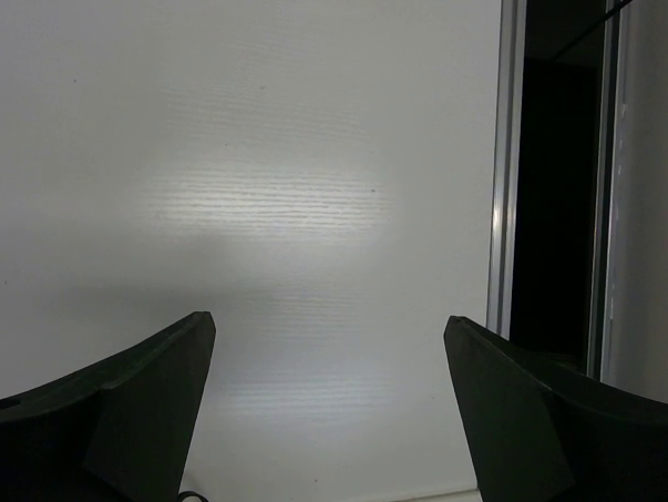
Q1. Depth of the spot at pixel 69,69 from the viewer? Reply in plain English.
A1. From where the picture was taken, the spot at pixel 69,69 is about 30.1 centimetres away.

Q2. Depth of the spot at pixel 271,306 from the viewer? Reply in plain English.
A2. From where the picture was taken, the spot at pixel 271,306 is about 34.8 centimetres away.

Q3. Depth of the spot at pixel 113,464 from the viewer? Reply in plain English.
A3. From where the picture was taken, the spot at pixel 113,464 is about 8.0 centimetres away.

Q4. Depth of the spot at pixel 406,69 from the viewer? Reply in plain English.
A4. From where the picture was taken, the spot at pixel 406,69 is about 37.0 centimetres away.

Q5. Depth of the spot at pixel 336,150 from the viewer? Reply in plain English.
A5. From where the picture was taken, the spot at pixel 336,150 is about 35.7 centimetres away.

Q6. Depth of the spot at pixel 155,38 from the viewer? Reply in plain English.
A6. From where the picture was taken, the spot at pixel 155,38 is about 31.5 centimetres away.

